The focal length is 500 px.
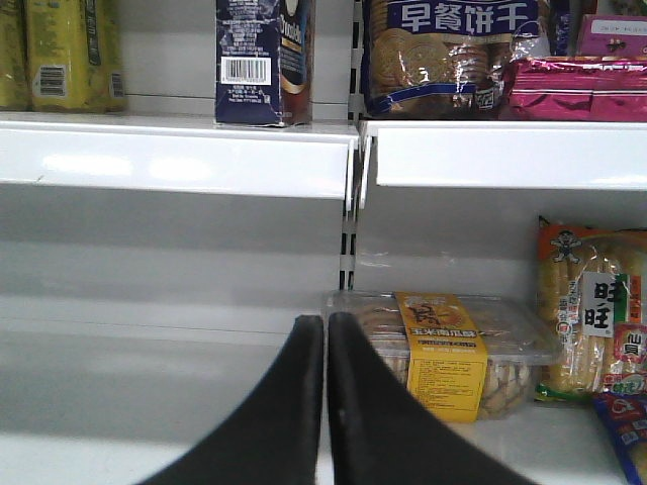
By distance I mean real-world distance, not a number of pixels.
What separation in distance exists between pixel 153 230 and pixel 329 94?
0.280 metres

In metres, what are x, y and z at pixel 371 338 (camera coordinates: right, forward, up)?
(0.048, 0.504, -0.114)

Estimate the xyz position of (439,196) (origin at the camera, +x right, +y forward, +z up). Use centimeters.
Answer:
(13.9, 60.3, 3.5)

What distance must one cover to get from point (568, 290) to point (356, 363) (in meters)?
0.533

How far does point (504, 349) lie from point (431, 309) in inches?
3.78

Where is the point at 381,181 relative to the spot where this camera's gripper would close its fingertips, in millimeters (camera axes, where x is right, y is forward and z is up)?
(28, 119, 51)

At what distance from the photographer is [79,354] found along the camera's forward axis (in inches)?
25.03

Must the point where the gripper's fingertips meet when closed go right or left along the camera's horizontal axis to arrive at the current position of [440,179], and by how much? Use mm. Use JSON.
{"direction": "right", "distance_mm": 56}

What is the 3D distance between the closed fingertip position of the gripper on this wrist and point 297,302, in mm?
534

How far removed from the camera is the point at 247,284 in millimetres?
647

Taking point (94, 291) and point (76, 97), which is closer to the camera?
point (76, 97)

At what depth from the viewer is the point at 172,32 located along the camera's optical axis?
58.4cm

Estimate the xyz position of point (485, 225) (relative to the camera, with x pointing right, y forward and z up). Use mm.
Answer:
(197, 609, 0)

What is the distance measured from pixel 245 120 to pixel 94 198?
40.7 centimetres

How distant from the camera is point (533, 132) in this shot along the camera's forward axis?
0.781 ft

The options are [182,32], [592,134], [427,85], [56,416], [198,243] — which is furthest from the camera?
[198,243]

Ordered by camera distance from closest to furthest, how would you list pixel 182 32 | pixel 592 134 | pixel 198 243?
pixel 592 134 < pixel 182 32 < pixel 198 243

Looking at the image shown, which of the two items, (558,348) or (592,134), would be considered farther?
(558,348)

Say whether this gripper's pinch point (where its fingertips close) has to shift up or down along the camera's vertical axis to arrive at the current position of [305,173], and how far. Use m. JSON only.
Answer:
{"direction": "up", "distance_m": 0.057}

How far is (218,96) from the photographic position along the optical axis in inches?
12.10

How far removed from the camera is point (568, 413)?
534 millimetres

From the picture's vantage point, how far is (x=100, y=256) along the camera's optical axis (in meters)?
0.656

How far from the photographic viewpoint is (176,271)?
651 mm

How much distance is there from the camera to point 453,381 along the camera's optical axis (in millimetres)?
485

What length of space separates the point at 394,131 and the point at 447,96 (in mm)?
259

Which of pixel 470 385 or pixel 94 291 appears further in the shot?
pixel 94 291

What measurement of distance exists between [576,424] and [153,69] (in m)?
0.608
